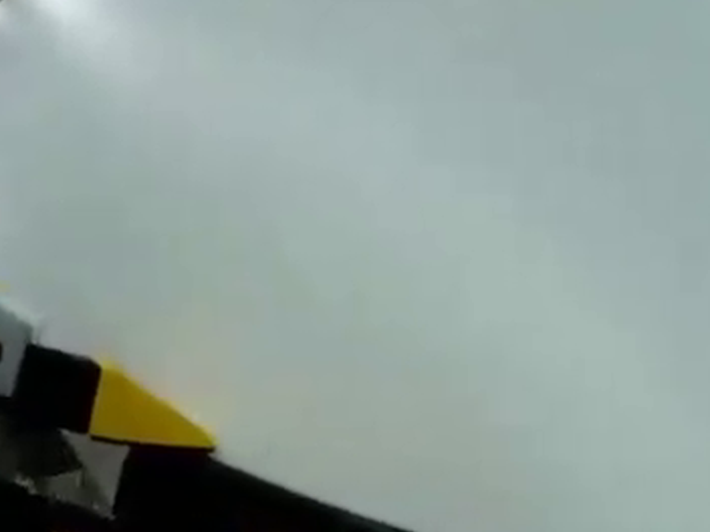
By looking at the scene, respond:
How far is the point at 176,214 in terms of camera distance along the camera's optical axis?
17.4 cm

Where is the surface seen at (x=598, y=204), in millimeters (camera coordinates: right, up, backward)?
(105, 30, -161)

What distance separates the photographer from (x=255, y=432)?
0.446 ft

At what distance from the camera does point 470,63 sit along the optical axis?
0.640 feet

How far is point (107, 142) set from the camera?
0.199 m

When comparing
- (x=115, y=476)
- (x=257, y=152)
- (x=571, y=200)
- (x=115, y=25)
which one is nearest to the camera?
(x=115, y=476)

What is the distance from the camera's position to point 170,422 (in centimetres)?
11.4

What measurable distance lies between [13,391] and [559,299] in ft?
0.585

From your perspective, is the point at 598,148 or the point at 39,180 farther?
the point at 39,180

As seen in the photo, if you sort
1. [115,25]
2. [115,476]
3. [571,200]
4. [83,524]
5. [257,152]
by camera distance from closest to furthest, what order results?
[83,524] → [115,476] → [571,200] → [257,152] → [115,25]

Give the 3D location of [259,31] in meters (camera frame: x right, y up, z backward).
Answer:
(-0.047, 0.140, -0.220)

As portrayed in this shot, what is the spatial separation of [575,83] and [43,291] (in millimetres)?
288

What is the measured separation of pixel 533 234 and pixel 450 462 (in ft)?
0.293

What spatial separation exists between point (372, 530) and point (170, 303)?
0.114 metres

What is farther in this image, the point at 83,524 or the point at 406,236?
the point at 406,236

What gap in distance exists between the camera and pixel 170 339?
0.498 ft

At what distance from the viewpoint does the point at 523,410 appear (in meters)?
0.133

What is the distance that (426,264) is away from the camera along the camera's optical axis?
0.510 feet

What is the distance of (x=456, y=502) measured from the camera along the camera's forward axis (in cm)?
12.3

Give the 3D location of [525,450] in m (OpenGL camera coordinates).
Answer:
(0.061, -0.058, -0.128)

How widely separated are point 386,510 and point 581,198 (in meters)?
0.143

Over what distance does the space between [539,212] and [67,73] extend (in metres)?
0.308

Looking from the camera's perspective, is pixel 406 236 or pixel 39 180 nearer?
pixel 406 236
